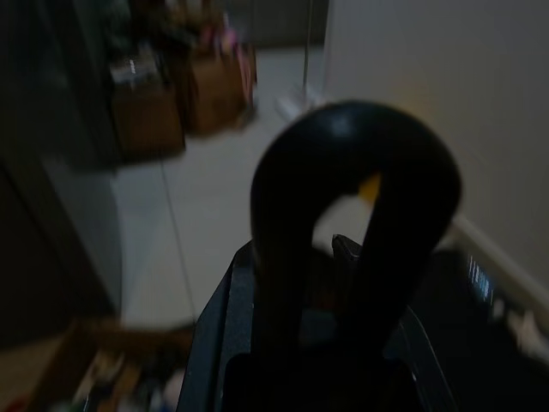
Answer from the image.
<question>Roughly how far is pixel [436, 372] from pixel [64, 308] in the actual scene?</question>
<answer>100.4 centimetres</answer>
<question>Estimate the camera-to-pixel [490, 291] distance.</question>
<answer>104.8 centimetres</answer>
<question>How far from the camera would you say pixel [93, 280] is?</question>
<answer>83.5 centimetres</answer>
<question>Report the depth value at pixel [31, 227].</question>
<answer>69.0 centimetres</answer>
